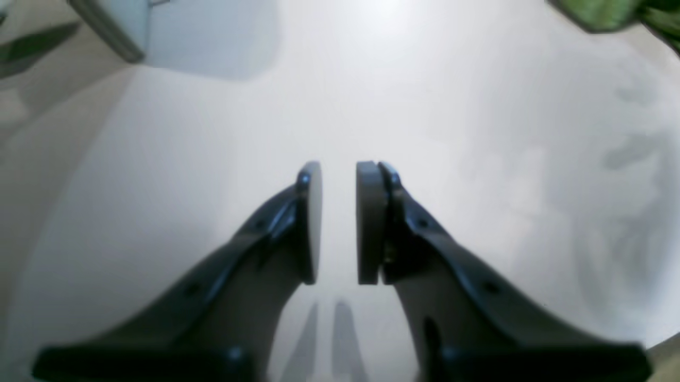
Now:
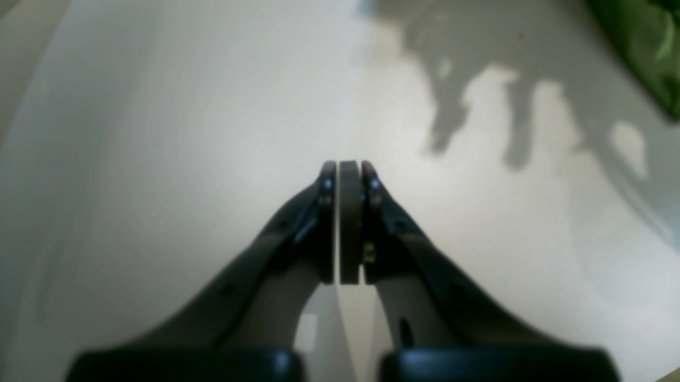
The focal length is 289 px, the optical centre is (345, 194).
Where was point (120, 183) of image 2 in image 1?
[140, 220]
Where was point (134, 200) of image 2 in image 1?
[149, 231]
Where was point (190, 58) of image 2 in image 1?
[195, 127]
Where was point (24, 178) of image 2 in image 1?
[71, 224]
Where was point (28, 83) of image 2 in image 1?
[81, 157]
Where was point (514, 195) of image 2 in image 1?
[431, 194]
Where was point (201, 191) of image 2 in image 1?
[198, 219]
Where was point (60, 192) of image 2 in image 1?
[96, 232]
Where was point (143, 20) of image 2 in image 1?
[164, 106]
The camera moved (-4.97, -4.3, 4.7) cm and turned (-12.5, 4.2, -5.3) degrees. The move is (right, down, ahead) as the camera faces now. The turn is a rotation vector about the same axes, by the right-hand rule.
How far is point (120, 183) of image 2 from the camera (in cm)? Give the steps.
Same point in image 1: (140, 220)
Lens distortion: small
Corrected for the turn = (140, 220) rotated by (12.5, -4.2, 5.3) degrees = (105, 135)
Disparity in y = 135 - 183 = -48 px
Pixels from centre = 135 - 194 = -59 px
Depth = (focal length * move down - pixels from centre * move ahead) / disparity = (289 * (-4.3) - (-59) * 4.7) / (-48) = (-1242.7 - (-277.3)) / (-48) = -965.4 / (-48) = 20.1 cm
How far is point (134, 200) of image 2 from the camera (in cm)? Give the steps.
Same point in image 1: (149, 231)
Lens distortion: small
Corrected for the turn = (149, 231) rotated by (12.5, -4.2, 5.3) degrees = (116, 148)
Disparity in y = 148 - 200 = -52 px
Pixels from centre = 148 - 194 = -46 px
Depth = (focal length * move down - pixels from centre * move ahead) / disparity = (289 * (-4.3) - (-46) * 4.7) / (-52) = (-1242.7 - (-216.2)) / (-52) = -1026.5 / (-52) = 19.7 cm
